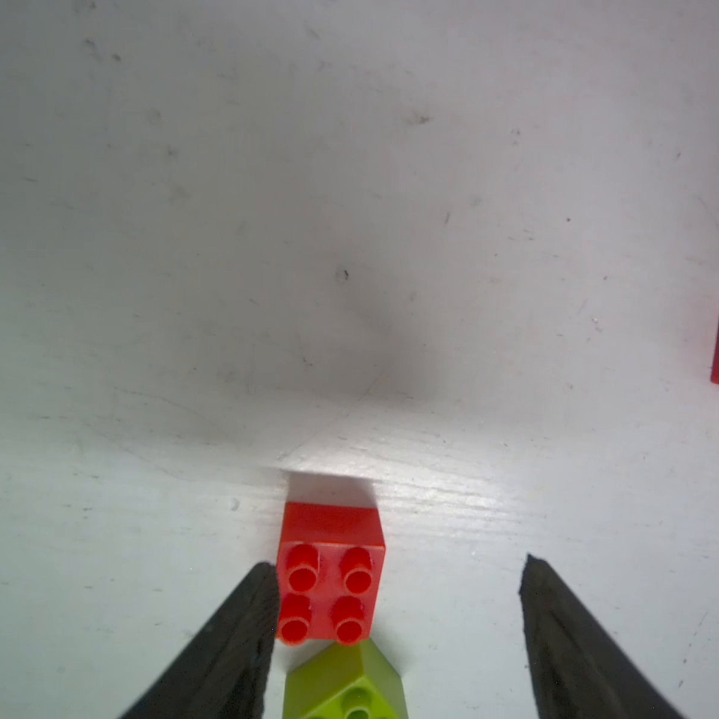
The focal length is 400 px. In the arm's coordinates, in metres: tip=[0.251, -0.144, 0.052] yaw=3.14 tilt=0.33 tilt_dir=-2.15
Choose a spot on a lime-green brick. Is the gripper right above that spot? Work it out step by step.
Lime-green brick: at (347, 685)
Going straight down, the gripper lands at: (379, 485)
Error right in the picture ≈ -0.014 m
Error up in the picture ≈ -0.057 m
Picture right, in the arm's axes = (cos(yaw), sin(yaw)) = (cos(3.14), sin(3.14)) = (-1.000, 0.002)
Picture up, in the arm's axes = (-sin(yaw), cos(yaw)) = (-0.002, -1.000)
Move = error right × picture right + error up × picture up = -0.014 × (-1.000, 0.002) + (-0.057) × (-0.002, -1.000) = (0.014, 0.057) m
Goal = tip + move = (0.251, -0.144) + (0.014, 0.057) = (0.265, -0.087) m
Length of the move = √(0.014² + 0.057²) = 0.059 m
Lined up (within 0.02 m)? 0.059 ≥ 0.02, so no
